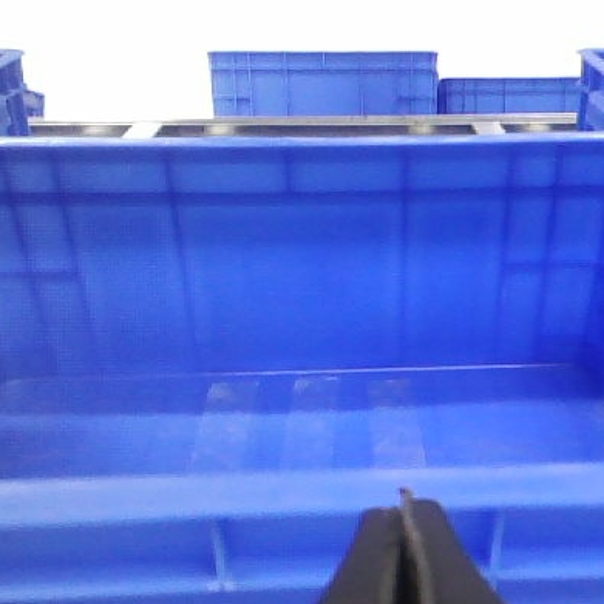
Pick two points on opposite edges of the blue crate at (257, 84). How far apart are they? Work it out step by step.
Actual size ≈ 31.4 cm
Opposite edges: (212, 83), (436, 83)
Size in the image = 436 − 212 = 224 px
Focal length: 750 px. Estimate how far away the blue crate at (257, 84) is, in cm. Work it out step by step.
Depth = focal length × actual size ÷ size in the image = 750 × 31.4 ÷ 224 = 105.1 cm
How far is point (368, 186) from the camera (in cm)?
42.8
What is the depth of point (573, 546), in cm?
19.2
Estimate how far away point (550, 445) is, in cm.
42.8
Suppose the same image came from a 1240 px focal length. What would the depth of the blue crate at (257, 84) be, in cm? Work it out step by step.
Depth = focal length × actual size ÷ size in the image = 1240 × 31.4 ÷ 224 = 173.8 cm
